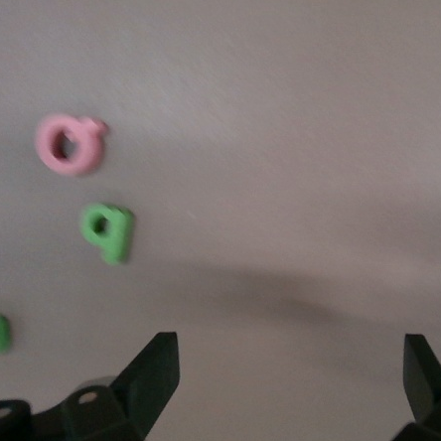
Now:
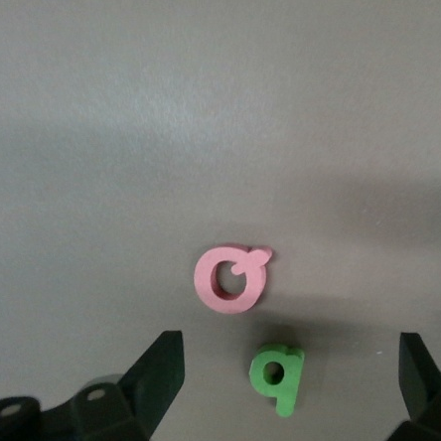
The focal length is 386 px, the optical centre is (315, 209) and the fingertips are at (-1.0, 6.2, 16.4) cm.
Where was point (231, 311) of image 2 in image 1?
[66, 171]
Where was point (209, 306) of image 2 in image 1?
[45, 163]
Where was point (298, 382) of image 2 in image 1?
[123, 236]
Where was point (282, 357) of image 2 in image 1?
[108, 212]
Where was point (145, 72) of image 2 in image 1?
out of view
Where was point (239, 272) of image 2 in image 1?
[75, 140]
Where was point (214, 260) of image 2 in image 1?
[51, 125]
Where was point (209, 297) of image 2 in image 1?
[45, 154]
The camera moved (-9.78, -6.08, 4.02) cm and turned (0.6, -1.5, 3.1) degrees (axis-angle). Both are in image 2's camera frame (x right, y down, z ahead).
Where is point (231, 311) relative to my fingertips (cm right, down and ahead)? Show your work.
Same point in image 1: (66, 171)
Lens distortion: small
With the camera's turn undone = (66, 171) rotated by (-0.6, 1.5, -3.1) degrees = (79, 189)
Shift in x = 79 - 231 = -152 px
Pixels from centre = 79 - 315 = -236 px
Depth = (focal length × move right - pixels from centre × move ahead) / shift = (386 × (-9.78) - (-236) × 4.02) / (-152) = (-3775.08 - (-948.72)) / (-152) = -2826.36 / (-152) = 18.6 cm
Right of the camera = (x - centre x) × depth / focal length = (231 - 315) × 18.6 / 386 = -4.0 cm
Down from the camera = (y - centre y) × depth / focal length = (311 - 209) × 18.6 / 386 = 4.9 cm
From the fingertips = (right, down, depth) - fingertips = (-4.0, 4.9, 18.6) - (-1.0, 6.2, 16.4) = (-3.0, -1.3, 2.2) cm
Between the fingers? no
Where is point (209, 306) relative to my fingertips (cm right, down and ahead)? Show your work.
Same point in image 1: (45, 163)
Lens distortion: small
With the camera's turn undone = (45, 163) rotated by (-0.6, 1.5, -3.1) degrees = (58, 182)
Shift in x = 58 - 209 = -151 px
Pixels from centre = 58 - 315 = -257 px
Depth = (focal length × move right - pixels from centre × move ahead) / shift = (386 × (-9.78) - (-257) × 4.02) / (-151) = (-3775.08 - (-1033.14)) / (-151) = -2741.94 / (-151) = 18.2 cm
Right of the camera = (x - centre x) × depth / focal length = (209 - 315) × 18.2 / 386 = -5.0 cm
Down from the camera = (y - centre y) × depth / focal length = (306 - 209) × 18.2 / 386 = 4.6 cm
From the fingertips = (right, down, depth) - fingertips = (-5.0, 4.6, 18.2) - (-1.0, 6.2, 16.4) = (-4.0, -1.6, 1.8) cm
Between the fingers? no
